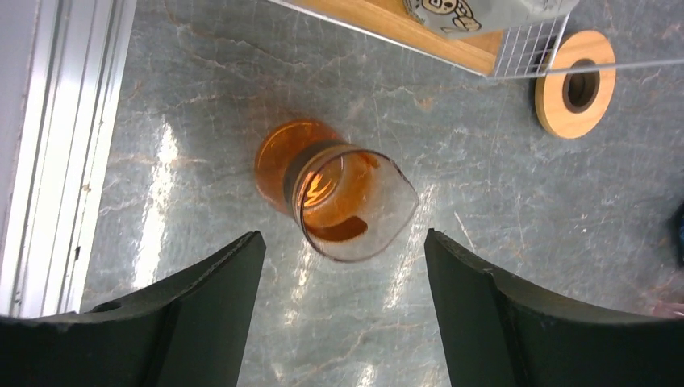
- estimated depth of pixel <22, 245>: 25.6 cm
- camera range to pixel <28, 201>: 25.0 cm
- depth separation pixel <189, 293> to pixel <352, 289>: 30.3 cm
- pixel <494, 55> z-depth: 35.9 cm
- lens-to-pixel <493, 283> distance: 8.8 cm
